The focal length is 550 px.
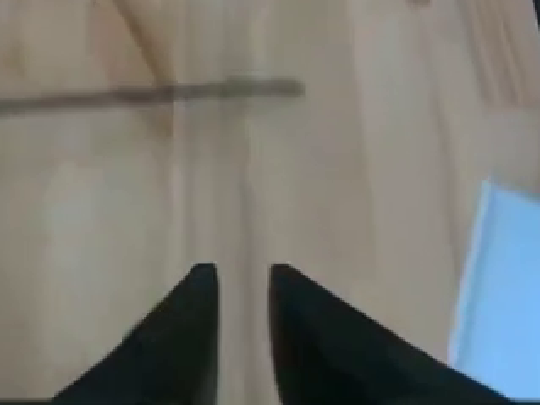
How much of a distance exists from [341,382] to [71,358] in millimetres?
197

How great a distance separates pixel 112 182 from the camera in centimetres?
26.2

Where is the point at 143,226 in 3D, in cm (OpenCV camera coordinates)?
(-6.2, 1.1, 25.9)

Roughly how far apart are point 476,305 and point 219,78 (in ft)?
0.565

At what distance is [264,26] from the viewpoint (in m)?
0.310

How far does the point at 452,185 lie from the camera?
0.985 feet

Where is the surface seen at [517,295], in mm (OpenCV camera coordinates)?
(119, 45, 288)

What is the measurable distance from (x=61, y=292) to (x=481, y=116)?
9.48 inches

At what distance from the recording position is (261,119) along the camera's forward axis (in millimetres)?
290

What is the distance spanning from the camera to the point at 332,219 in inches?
11.06

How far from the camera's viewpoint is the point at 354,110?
0.303 meters

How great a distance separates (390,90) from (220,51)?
0.314 feet

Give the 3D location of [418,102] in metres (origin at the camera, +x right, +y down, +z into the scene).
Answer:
(0.080, -0.055, 0.314)

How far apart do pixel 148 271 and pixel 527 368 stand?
18.4cm

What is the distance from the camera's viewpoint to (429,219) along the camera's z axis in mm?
291

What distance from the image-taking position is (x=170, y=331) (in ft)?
0.244

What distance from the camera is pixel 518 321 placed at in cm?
28.3

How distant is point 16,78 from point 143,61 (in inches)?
2.64
